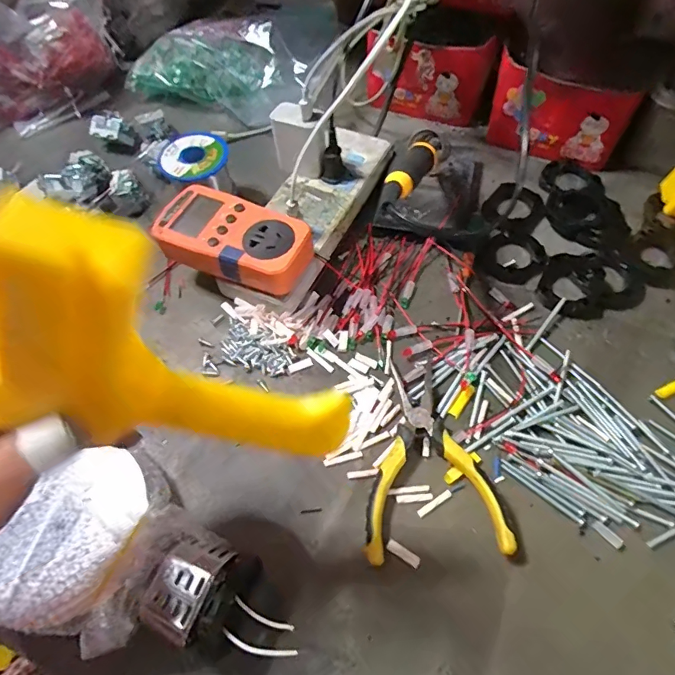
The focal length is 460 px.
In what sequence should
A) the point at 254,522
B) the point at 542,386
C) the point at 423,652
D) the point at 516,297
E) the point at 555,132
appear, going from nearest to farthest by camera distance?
the point at 423,652
the point at 254,522
the point at 542,386
the point at 516,297
the point at 555,132

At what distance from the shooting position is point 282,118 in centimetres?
42.1

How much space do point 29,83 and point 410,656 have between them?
0.687 metres

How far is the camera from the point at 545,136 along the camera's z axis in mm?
482

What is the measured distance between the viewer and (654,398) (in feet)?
1.184

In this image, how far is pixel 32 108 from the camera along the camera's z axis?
55.7cm

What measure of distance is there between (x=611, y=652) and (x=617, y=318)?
24.9 centimetres

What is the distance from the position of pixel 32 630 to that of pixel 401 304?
0.345 m

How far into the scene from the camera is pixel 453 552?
312mm

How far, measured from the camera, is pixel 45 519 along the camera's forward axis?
312 millimetres

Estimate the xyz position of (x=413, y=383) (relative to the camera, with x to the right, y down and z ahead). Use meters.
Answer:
(0.061, 0.037, 0.370)

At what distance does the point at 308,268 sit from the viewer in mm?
405

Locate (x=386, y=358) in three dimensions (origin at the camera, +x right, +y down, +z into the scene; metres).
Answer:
(0.041, 0.017, 0.385)

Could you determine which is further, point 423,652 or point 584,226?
point 584,226

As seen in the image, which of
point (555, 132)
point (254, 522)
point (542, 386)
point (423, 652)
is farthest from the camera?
point (555, 132)

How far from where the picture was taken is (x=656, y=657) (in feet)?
0.916

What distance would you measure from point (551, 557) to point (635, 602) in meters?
0.053

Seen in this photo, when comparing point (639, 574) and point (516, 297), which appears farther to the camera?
point (516, 297)

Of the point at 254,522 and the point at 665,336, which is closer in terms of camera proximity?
the point at 254,522

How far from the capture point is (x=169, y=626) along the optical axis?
0.848 feet

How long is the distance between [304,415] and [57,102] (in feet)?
1.757

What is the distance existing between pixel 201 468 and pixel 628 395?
1.096 ft

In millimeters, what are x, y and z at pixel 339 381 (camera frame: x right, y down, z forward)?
(2, 36, 376)
